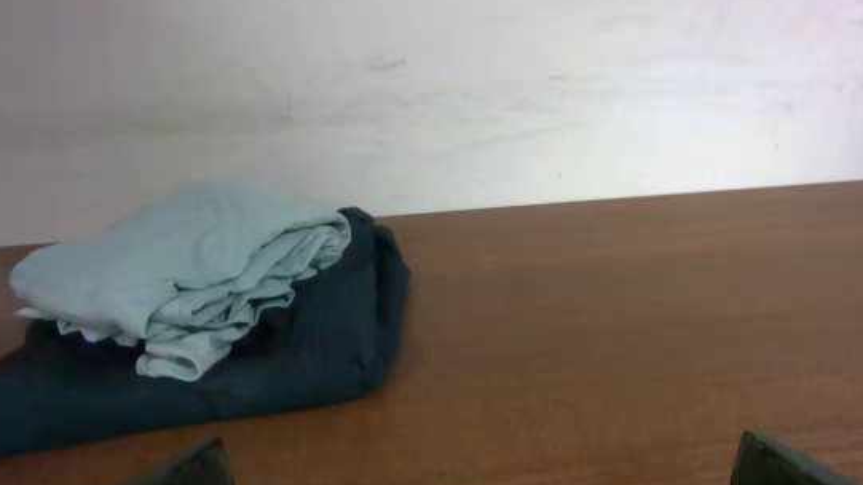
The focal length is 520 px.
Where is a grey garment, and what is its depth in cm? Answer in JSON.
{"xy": [171, 279], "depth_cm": 32.3}
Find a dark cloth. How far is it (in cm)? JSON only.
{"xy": [61, 394], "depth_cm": 31.2}
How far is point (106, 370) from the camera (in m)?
0.32
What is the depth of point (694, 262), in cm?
48.9
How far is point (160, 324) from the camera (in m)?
0.31
